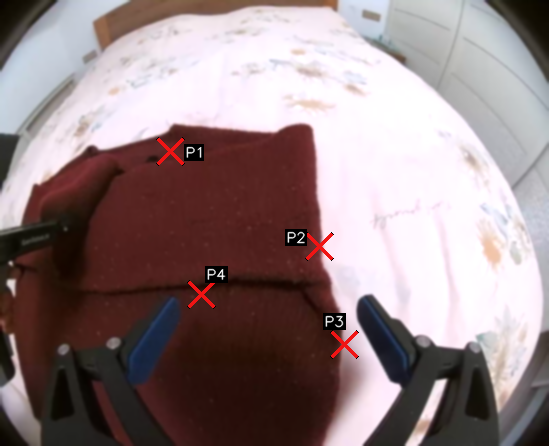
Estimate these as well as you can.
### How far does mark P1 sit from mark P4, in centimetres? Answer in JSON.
{"answer_cm": 18.2}

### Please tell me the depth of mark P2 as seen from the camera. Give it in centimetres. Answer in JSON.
{"answer_cm": 16.7}

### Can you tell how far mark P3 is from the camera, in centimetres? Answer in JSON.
{"answer_cm": 14.9}

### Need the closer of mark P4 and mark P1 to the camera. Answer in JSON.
{"answer": "mark P4"}

